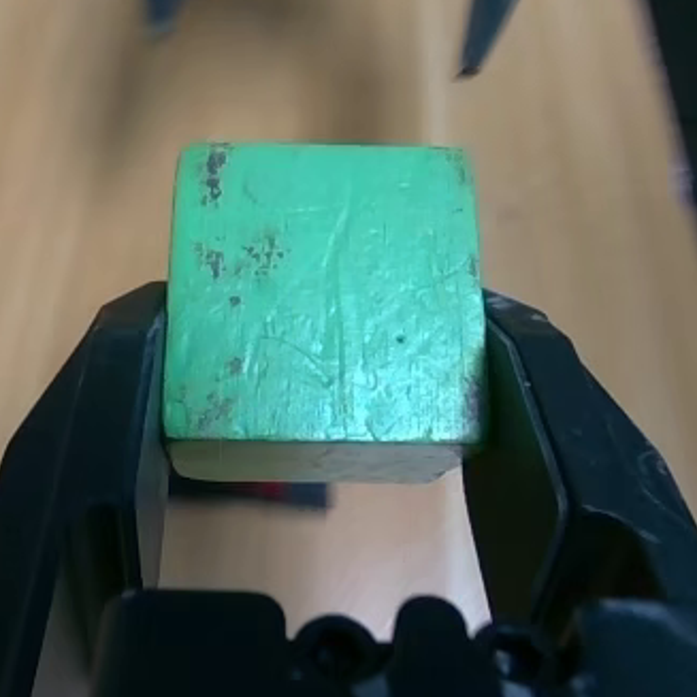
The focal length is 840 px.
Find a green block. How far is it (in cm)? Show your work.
Location: (327, 312)
Edge pixels: (170, 310), (483, 316)
Size in pixels = √((483 - 170)² + (316 - 310)²) = 313 px
Actual size ≈ 3.8 cm
Distance = focal length · actual size / size in pixels = 840 · 3.8 / 313 = 10.2 cm
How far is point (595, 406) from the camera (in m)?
0.089
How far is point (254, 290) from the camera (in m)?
0.104
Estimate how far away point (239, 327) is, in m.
0.102
